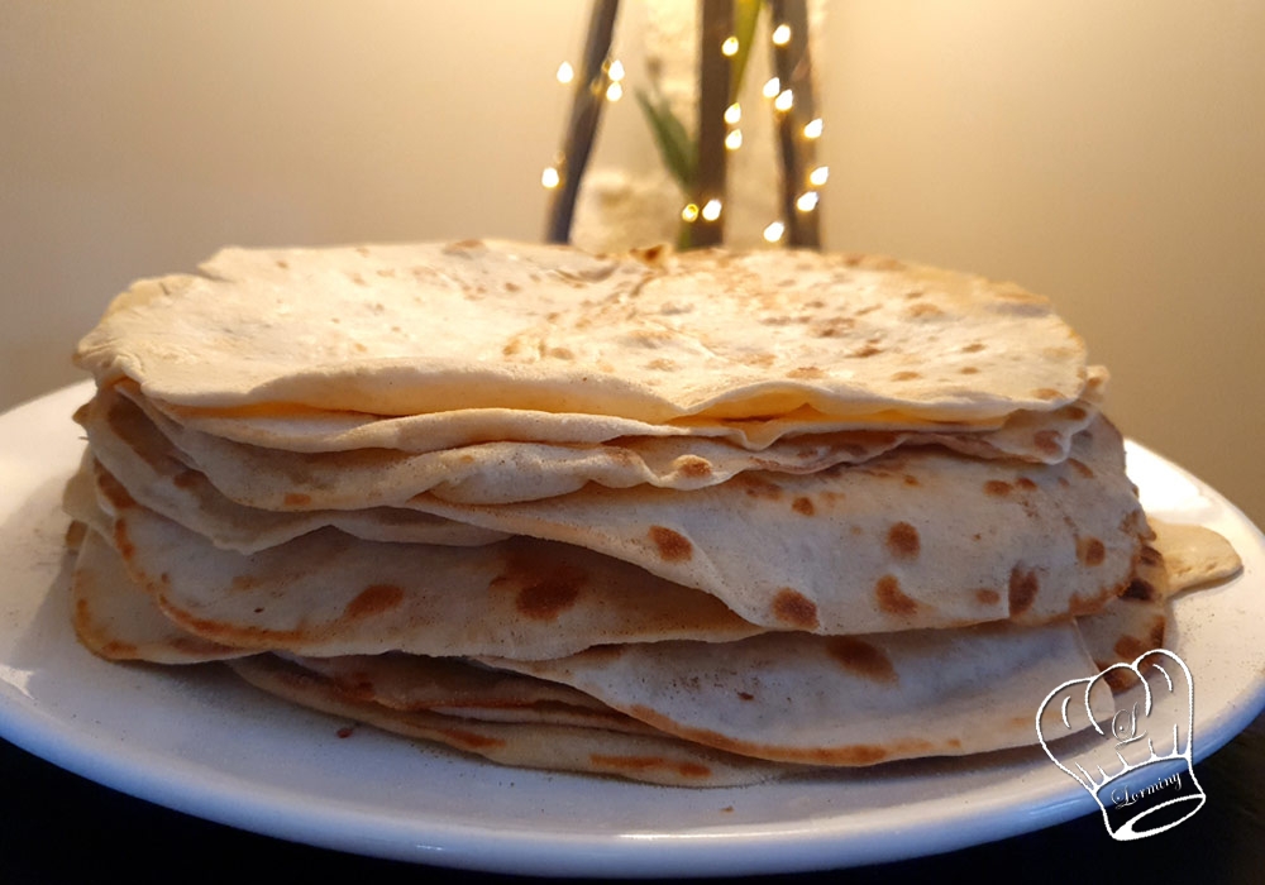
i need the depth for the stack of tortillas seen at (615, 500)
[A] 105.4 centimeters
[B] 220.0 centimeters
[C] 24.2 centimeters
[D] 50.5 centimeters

C

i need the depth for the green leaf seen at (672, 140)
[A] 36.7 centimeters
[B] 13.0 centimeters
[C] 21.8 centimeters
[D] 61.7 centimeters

D

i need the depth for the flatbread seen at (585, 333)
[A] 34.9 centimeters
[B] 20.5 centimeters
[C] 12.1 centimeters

A

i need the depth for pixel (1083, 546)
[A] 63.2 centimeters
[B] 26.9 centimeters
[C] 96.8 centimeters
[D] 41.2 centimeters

B

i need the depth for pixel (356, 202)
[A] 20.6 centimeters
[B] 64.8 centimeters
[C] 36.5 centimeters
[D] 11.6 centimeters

B

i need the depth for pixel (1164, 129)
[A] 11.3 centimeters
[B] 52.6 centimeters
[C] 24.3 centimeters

B

